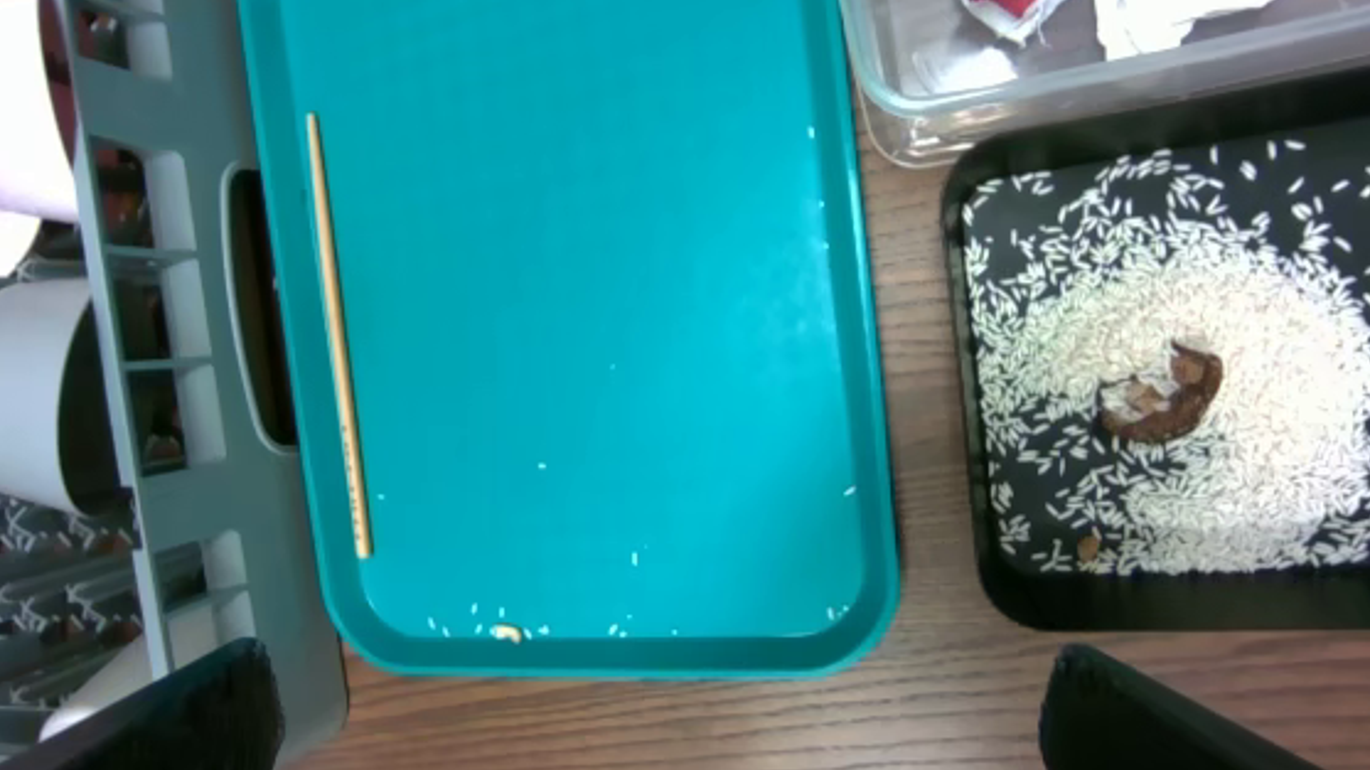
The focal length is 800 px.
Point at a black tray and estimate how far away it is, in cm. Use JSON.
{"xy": [987, 544], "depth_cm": 33.4}
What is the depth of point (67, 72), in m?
0.341
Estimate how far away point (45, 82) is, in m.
0.333
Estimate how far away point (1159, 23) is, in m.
0.289
